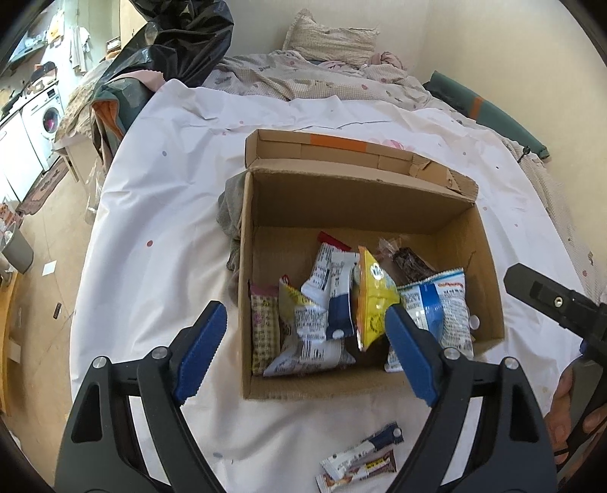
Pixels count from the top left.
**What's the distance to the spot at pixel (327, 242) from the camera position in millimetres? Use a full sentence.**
The spot at pixel (327, 242) appears at a camera distance of 280 mm.

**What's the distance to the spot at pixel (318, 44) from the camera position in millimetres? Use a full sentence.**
The spot at pixel (318, 44) appears at a camera distance of 1009 mm.

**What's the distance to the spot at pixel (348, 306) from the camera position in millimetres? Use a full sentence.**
The spot at pixel (348, 306) appears at a camera distance of 192 mm.

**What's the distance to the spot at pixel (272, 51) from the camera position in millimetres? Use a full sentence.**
The spot at pixel (272, 51) appears at a camera distance of 1010 mm.

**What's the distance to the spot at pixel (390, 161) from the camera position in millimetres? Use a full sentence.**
The spot at pixel (390, 161) appears at a camera distance of 385 mm.

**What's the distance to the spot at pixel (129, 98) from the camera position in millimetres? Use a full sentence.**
The spot at pixel (129, 98) appears at a camera distance of 271 mm.

